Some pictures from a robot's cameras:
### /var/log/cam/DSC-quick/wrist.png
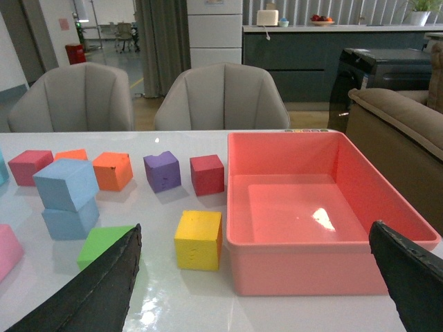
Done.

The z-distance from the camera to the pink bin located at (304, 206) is 530 mm.
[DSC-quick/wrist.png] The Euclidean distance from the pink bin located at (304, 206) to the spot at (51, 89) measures 1026 mm.
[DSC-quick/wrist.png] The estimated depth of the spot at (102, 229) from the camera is 391 mm.
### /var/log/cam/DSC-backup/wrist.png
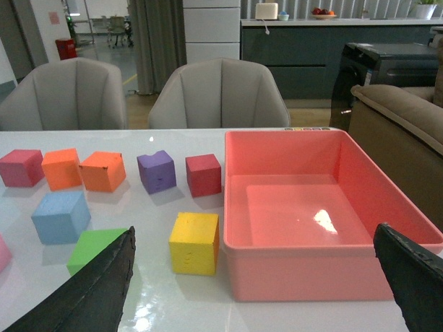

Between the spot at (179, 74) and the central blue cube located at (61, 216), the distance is 746 mm.
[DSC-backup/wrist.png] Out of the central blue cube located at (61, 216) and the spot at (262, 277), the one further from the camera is the central blue cube located at (61, 216).
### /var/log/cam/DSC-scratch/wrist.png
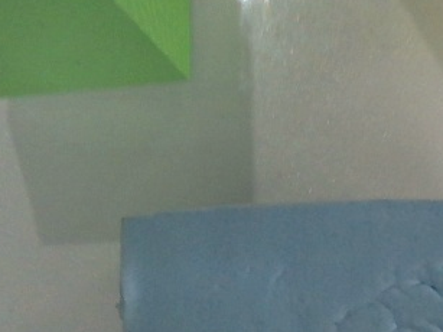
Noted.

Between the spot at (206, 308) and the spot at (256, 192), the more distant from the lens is the spot at (256, 192).
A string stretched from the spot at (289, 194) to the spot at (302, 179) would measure 5 mm.
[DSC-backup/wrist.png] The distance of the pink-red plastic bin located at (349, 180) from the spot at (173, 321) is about 400 mm.
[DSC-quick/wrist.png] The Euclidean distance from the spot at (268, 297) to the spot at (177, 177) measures 314 mm.
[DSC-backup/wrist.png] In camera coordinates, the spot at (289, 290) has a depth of 349 mm.
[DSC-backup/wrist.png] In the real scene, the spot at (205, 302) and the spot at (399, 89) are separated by 1596 mm, point to point.
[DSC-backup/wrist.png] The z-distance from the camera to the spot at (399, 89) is 1509 mm.
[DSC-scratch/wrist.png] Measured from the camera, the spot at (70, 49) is 145 mm away.
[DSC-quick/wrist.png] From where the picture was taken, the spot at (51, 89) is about 1038 mm away.
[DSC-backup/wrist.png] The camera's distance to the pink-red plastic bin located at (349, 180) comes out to 549 mm.
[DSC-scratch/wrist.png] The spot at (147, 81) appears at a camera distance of 168 mm.
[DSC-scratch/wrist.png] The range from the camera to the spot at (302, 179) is 157 mm.
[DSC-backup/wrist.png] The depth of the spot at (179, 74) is 1047 mm.
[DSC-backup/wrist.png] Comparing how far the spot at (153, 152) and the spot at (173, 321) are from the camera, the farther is the spot at (153, 152).
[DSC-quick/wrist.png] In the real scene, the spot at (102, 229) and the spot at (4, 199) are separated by 338 mm, point to point.
